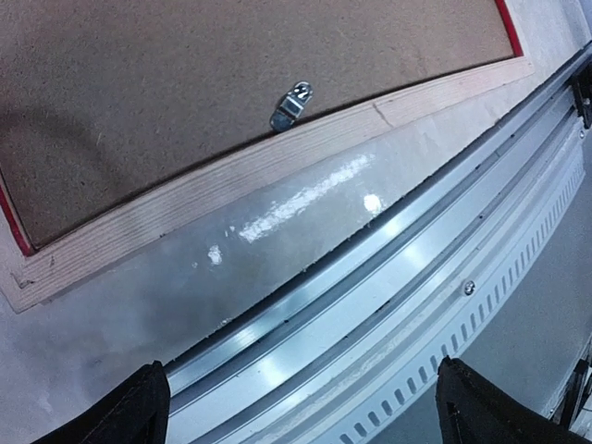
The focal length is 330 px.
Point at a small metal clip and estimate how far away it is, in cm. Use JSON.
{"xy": [290, 106], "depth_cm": 12.6}
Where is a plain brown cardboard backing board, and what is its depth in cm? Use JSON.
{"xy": [124, 94], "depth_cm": 10.1}
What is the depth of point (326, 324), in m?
0.154
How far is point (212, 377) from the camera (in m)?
0.134
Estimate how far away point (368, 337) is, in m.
0.167
